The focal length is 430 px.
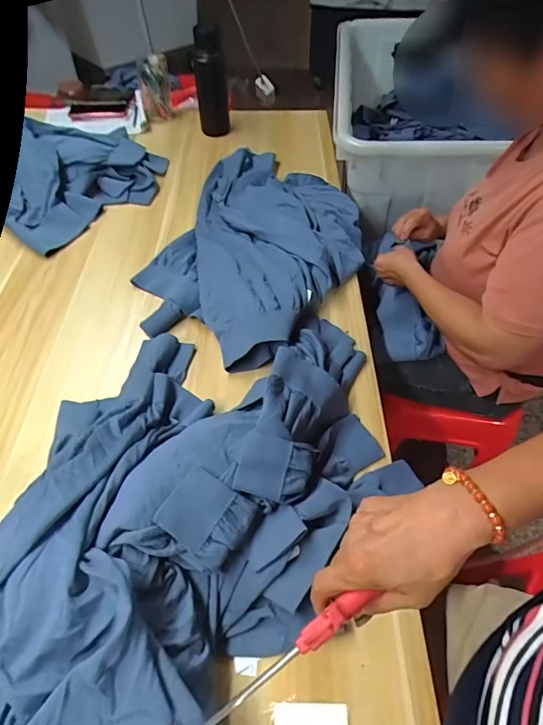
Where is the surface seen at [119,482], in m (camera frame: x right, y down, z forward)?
(-0.175, 0.138, 0.496)

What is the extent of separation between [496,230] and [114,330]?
2.116 feet

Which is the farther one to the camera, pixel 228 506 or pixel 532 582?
pixel 532 582

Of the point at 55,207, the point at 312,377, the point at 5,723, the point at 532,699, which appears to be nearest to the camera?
the point at 532,699

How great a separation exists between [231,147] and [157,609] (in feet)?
3.560

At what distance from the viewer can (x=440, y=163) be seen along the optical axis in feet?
3.199

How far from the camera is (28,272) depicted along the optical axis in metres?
0.846

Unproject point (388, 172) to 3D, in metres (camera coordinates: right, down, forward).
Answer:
(0.277, -0.448, 1.021)

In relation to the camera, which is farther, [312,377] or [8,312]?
[8,312]

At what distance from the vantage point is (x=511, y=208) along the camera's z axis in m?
0.622

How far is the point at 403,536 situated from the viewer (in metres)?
0.323

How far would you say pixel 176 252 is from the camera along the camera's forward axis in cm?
85.3

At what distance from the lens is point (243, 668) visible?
1.529 feet

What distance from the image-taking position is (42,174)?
91.8cm

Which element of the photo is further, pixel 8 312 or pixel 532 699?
pixel 8 312

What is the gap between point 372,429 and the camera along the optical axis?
2.107 ft

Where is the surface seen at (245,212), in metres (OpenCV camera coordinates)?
(-0.053, -0.310, 0.890)

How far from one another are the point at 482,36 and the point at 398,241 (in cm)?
33.2

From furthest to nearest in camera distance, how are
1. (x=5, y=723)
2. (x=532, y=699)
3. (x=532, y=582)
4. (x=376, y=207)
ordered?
(x=376, y=207) → (x=532, y=582) → (x=5, y=723) → (x=532, y=699)

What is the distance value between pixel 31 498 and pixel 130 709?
0.227 meters

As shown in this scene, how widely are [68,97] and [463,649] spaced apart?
173.6cm

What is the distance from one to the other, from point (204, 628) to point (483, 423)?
2.319 feet

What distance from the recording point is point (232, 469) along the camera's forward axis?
1.675 feet
